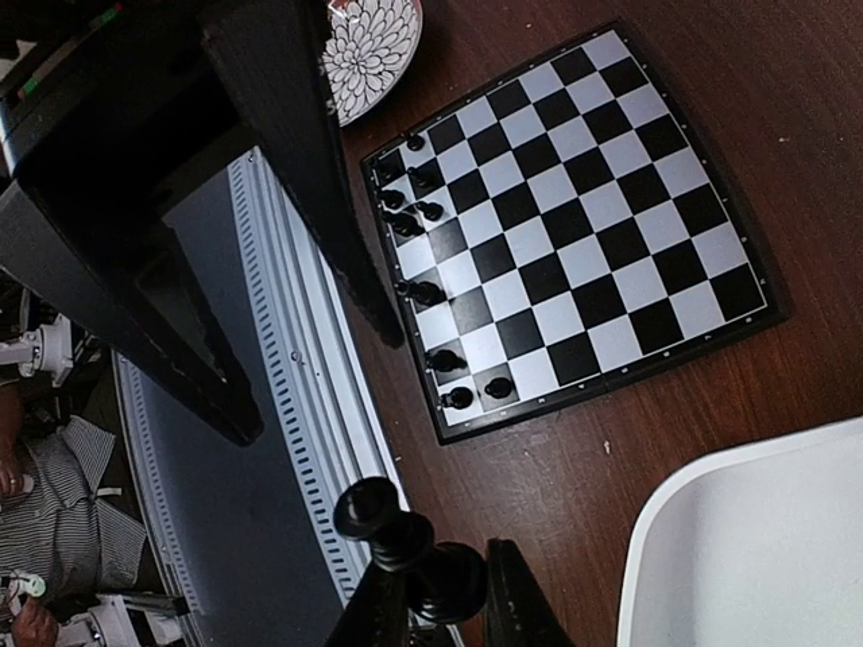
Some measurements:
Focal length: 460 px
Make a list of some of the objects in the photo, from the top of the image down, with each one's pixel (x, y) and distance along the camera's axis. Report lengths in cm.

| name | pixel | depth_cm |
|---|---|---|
| white floral plate | [372, 45] | 44.7 |
| black and white chessboard | [580, 240] | 31.9 |
| white plastic tray | [761, 543] | 24.5 |

